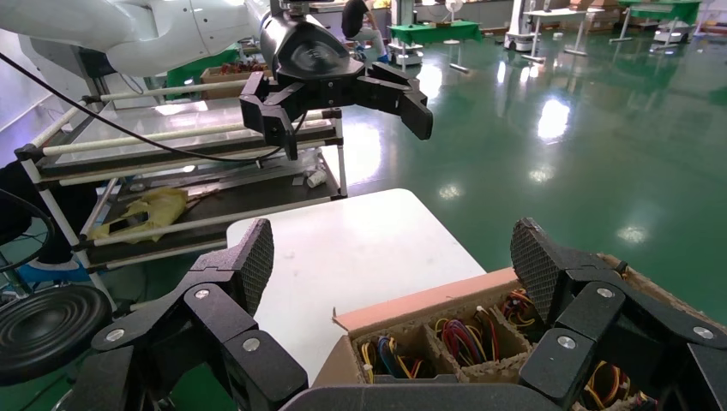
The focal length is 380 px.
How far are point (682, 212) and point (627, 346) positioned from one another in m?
3.006

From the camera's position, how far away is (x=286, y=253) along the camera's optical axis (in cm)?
98.5

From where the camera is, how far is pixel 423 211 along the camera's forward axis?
3.741 feet

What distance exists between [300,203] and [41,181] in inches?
37.58

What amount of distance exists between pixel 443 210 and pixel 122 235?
70.64 inches

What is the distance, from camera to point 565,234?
7.316ft

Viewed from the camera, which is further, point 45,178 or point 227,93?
point 227,93

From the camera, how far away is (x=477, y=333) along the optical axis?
0.452 m

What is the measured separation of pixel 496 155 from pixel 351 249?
250.0cm

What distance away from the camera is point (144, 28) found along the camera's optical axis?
524mm

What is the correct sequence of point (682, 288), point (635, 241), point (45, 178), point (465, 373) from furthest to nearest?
1. point (635, 241)
2. point (682, 288)
3. point (45, 178)
4. point (465, 373)

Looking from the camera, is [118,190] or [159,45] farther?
[118,190]

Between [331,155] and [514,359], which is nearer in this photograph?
[514,359]

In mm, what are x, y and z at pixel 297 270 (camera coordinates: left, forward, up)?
(169, 927, -150)

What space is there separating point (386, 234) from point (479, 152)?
2.400m

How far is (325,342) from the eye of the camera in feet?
2.429

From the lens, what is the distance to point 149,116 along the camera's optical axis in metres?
1.724

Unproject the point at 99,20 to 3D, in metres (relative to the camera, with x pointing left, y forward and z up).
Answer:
(0.351, 0.488, 0.249)

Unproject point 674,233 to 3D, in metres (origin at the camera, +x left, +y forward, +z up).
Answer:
(-1.827, 2.195, -0.141)

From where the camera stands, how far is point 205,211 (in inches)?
67.02

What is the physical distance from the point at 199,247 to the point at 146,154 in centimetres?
44.0

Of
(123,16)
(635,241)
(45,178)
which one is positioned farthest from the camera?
(635,241)

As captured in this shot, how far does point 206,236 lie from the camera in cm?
164.1
